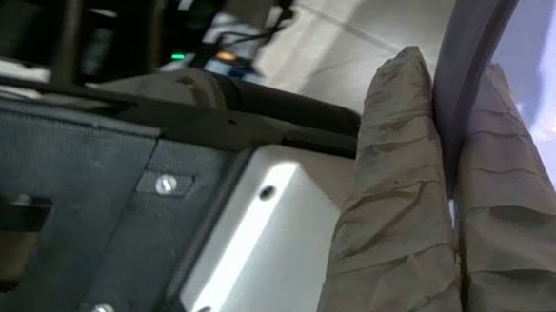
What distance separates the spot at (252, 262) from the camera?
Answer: 0.389 m.
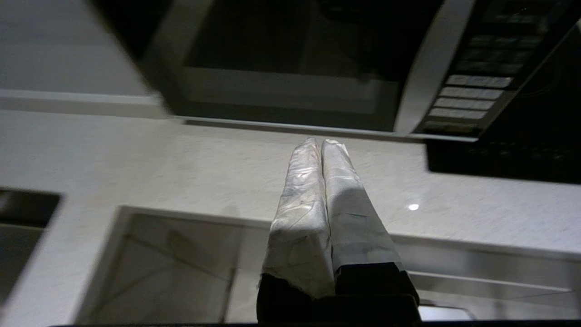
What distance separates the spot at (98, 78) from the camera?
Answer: 0.525 m.
